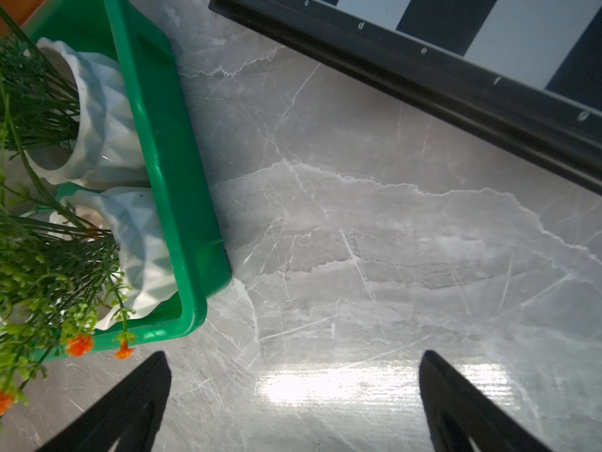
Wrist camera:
Question: At what distance from the camera does the black-and-grey chequered board seen at (526, 39) appear?
Answer: 11.3 centimeters

Question: Estimate, in the real 3D scene, the distance from the surface at (464, 398) to the surface at (176, 221).
Answer: 15.9 centimeters

Question: Distance between the black-and-grey chequered board seen at (526, 39) and the box seen at (174, 156) please
Answer: 20.6 centimeters

